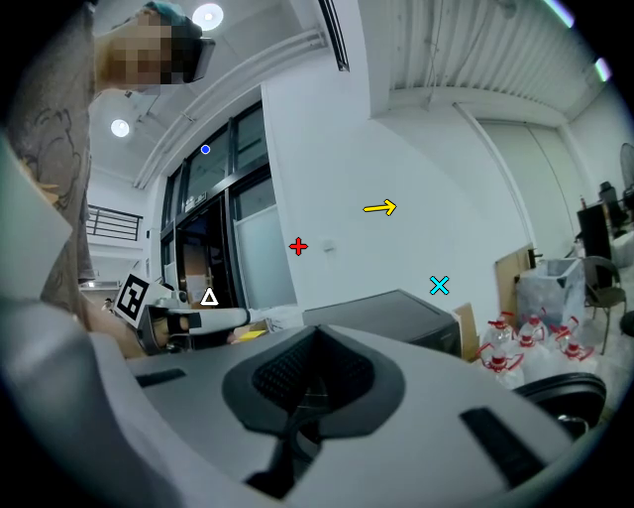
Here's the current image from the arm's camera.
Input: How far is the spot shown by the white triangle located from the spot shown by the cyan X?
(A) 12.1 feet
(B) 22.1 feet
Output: A
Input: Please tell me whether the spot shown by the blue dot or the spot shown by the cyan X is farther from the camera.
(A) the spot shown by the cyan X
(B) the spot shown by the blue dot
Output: B
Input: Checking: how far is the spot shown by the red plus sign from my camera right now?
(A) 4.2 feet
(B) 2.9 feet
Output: A
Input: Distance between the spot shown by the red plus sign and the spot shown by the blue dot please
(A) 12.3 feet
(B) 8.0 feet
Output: A
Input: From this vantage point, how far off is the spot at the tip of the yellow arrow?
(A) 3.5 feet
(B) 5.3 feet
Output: A
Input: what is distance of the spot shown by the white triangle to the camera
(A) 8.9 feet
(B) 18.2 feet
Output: A
